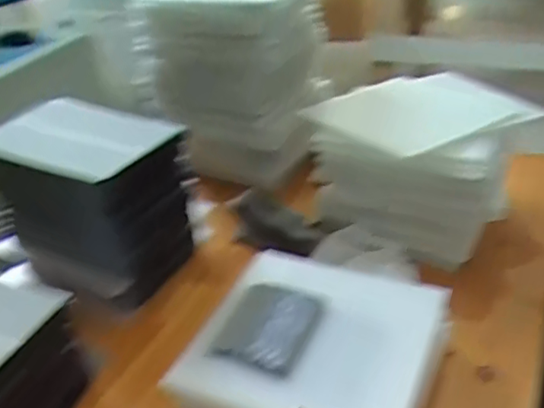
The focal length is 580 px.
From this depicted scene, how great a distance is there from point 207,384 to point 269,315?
2.76 inches

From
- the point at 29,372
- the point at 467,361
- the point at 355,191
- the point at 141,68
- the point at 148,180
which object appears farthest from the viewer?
the point at 141,68

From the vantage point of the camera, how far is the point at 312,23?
69.7 cm

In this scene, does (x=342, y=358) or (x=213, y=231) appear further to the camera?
(x=213, y=231)

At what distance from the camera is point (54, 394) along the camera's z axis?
1.400ft

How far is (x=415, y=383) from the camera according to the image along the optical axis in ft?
1.492

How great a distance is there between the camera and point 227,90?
0.709m

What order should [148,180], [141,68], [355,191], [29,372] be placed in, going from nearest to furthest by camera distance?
[29,372]
[148,180]
[355,191]
[141,68]

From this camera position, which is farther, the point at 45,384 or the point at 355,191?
the point at 355,191

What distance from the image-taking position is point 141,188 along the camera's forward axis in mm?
513

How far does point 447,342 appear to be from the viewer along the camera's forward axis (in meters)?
0.470

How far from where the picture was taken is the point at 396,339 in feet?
1.517

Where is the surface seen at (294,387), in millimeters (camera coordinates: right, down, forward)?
(15, 128, 406)

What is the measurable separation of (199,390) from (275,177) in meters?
0.303

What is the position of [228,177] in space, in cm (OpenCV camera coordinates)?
(-5.3, -3.2, 71.5)

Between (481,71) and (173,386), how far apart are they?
1.689 m

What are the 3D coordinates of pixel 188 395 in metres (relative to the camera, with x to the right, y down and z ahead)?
(-0.059, 0.134, 0.406)

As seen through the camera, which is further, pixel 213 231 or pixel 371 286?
pixel 213 231

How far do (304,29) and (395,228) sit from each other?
0.277 m

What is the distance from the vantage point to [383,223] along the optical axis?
576 millimetres

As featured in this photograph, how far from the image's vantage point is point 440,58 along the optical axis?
1.846 metres

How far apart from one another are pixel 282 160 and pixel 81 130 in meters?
0.211

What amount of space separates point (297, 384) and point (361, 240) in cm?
21.5
